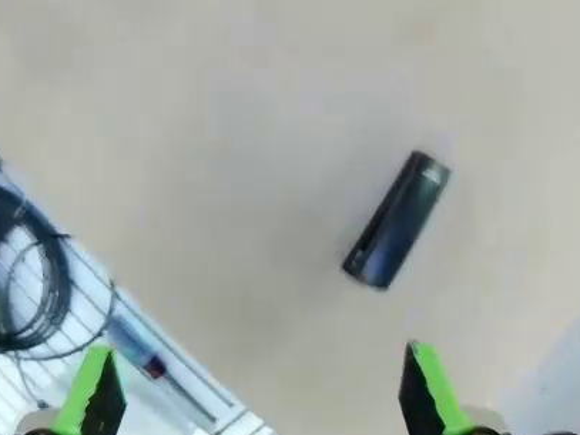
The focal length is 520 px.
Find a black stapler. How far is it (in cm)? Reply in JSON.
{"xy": [396, 221], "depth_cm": 39.2}
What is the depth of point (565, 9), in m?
0.409
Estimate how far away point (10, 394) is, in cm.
61.1
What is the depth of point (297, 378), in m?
0.449
